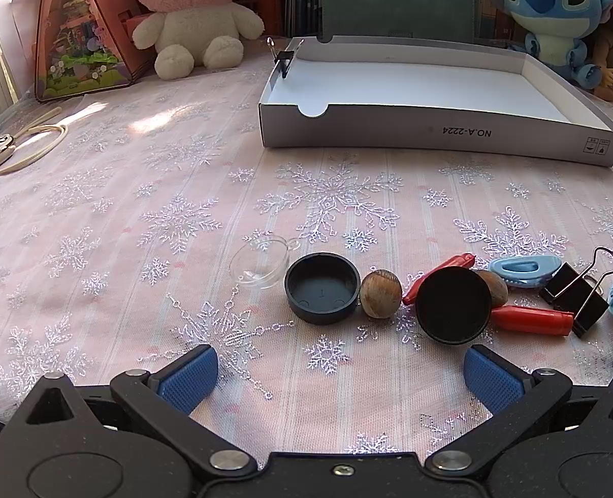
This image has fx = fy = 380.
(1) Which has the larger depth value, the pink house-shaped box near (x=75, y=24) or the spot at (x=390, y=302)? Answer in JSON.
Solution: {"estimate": "pink house-shaped box near (x=75, y=24)"}
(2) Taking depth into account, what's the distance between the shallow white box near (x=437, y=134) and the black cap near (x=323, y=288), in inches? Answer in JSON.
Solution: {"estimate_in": 5.9}
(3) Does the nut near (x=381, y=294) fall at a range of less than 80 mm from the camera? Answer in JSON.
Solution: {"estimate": false}
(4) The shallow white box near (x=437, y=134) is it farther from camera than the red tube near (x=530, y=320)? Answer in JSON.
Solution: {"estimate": true}
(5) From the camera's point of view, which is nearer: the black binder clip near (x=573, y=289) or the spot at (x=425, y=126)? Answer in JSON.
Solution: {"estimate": "black binder clip near (x=573, y=289)"}
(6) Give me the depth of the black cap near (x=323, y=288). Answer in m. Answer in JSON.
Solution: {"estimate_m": 0.173}
